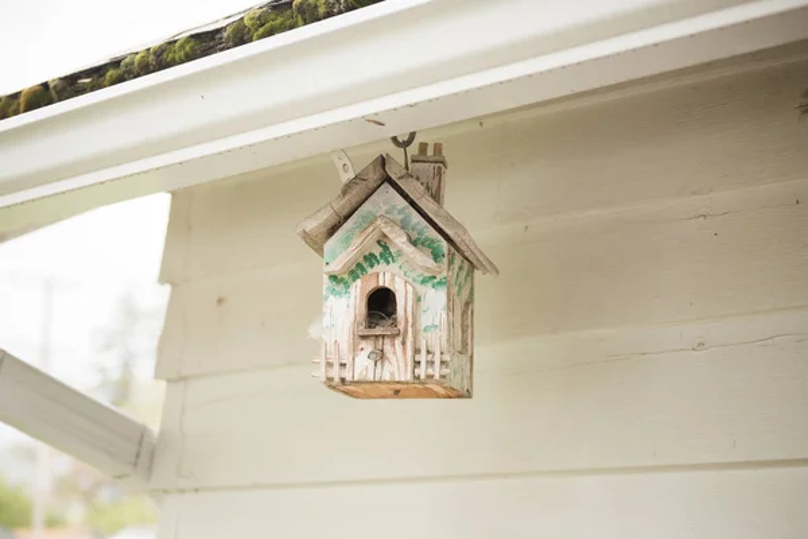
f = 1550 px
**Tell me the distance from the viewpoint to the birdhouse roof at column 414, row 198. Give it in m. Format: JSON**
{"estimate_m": 1.48}

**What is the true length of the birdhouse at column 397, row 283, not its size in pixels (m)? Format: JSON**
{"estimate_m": 0.23}

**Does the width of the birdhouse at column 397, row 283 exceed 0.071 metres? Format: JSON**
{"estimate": true}

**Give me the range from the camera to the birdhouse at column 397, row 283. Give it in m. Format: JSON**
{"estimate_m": 1.47}

